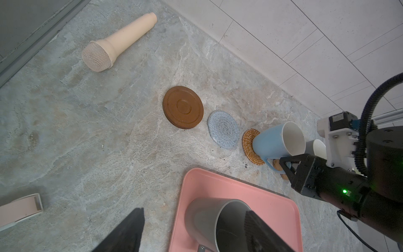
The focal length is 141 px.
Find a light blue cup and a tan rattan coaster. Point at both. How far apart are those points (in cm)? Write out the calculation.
Light blue cup: at (275, 142), depth ≈ 34.1 cm
Tan rattan coaster: at (248, 143), depth ≈ 41.8 cm
Gap in the image plane ≈ 3.8 cm
Depth gap = 41.8 - 34.1 = 7.7 cm
Distance = √(gap in the image plane² + depth gap²) = √(3.8² + 7.7²) = 8.6 cm
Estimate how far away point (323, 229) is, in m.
0.45
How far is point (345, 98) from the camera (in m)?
0.62
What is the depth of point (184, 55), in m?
0.42
